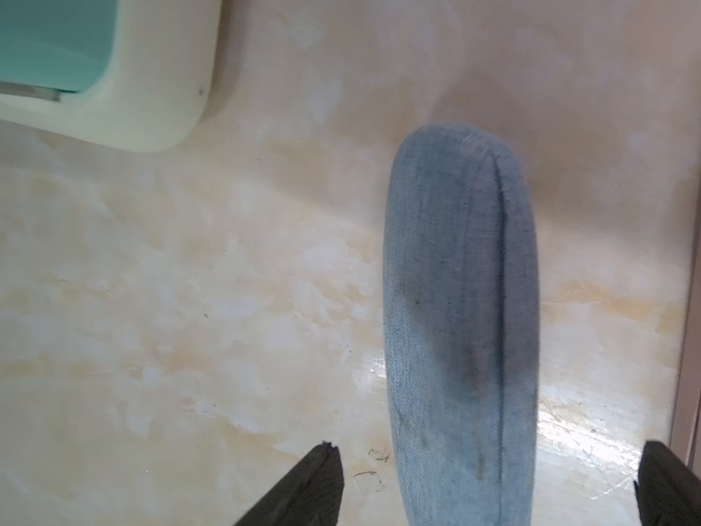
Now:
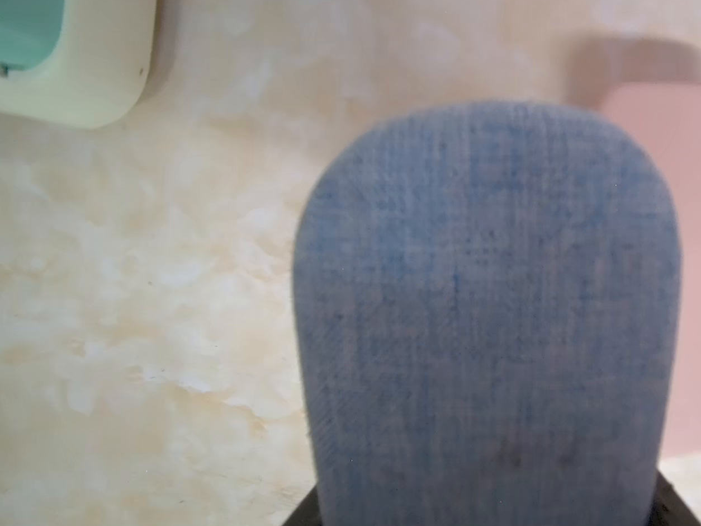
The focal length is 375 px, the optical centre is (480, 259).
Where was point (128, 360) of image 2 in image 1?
[182, 390]
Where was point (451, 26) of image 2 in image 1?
[562, 39]
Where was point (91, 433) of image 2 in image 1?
[146, 456]
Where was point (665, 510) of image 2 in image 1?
on the gripper
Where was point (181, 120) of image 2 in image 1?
[244, 143]
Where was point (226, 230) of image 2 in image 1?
[283, 267]
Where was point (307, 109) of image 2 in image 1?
[379, 137]
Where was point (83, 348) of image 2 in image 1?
[141, 373]
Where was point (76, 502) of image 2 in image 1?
[131, 518]
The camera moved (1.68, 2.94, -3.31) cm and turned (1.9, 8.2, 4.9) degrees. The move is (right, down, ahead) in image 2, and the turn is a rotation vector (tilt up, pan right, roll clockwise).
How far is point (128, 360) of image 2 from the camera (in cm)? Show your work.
In image 1: (182, 390)
Lens distortion: small, but non-square pixels can throw off triangulation
Depth by eye ≈ 18.7 cm
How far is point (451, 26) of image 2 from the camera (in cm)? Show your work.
In image 1: (562, 39)
Lens distortion: small, but non-square pixels can throw off triangulation
Depth by eye ≈ 17.1 cm
